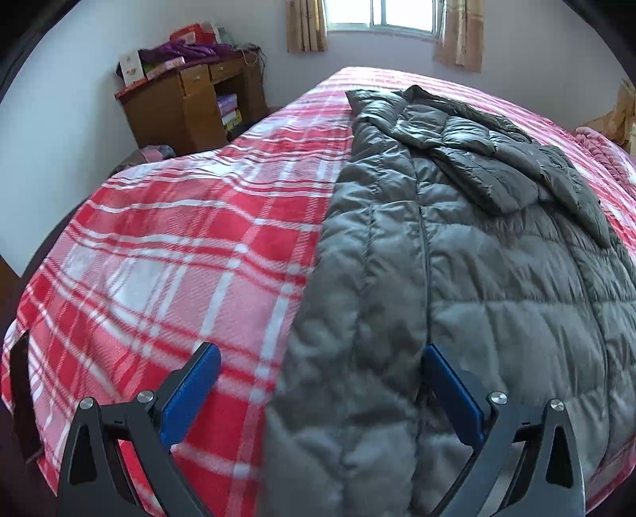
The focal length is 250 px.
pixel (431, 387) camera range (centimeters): 10
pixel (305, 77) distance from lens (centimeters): 161
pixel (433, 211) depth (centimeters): 16
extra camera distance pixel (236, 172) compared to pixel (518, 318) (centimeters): 12
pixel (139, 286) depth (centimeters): 14
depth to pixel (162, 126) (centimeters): 106
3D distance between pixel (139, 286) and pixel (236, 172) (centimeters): 15
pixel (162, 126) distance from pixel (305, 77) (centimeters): 128
